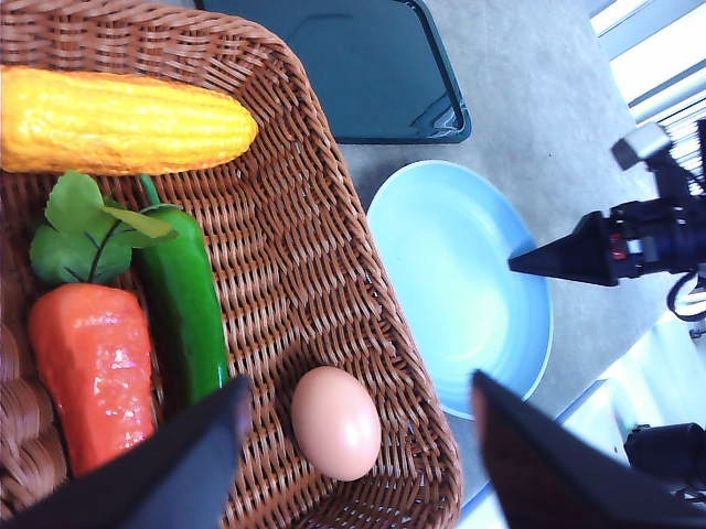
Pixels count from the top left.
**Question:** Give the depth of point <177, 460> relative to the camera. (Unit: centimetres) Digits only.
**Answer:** 8.4

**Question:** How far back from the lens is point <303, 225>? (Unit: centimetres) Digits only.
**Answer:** 29.5

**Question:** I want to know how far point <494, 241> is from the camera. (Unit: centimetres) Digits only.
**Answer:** 48.0

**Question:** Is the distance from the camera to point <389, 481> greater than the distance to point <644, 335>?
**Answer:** no

